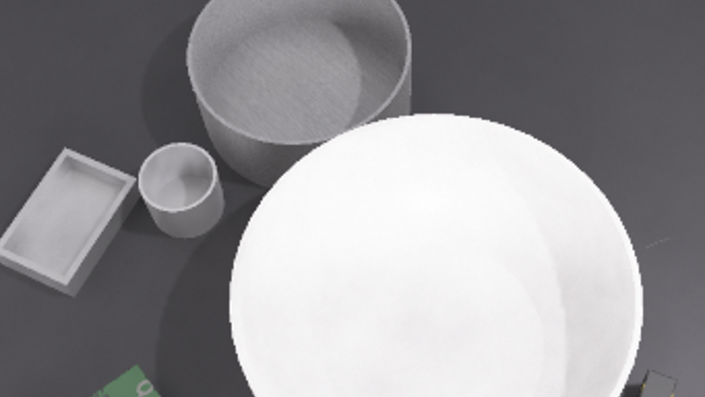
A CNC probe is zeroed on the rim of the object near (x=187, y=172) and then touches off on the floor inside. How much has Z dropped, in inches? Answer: 1.4
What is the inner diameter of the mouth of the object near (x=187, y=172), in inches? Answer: 1.8
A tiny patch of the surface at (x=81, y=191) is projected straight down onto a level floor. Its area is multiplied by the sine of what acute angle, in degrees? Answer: 90
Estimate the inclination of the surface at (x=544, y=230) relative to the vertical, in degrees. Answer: 37
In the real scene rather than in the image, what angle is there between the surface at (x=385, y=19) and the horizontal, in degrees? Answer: 89
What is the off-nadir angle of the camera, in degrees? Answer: 28
